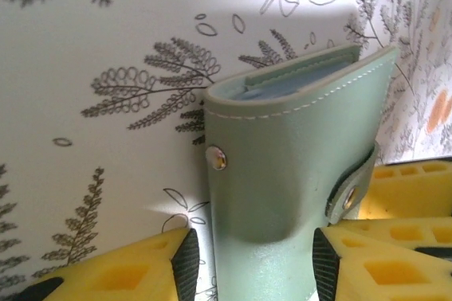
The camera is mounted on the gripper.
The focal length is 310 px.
shift to point the fingers at the metal stud at 218,158: 0.010 m left, then 0.030 m up
Euclidean distance to the holder at 287,167 from fingertips: 0.027 m
the metal stud at 218,158 depth value: 0.080 m
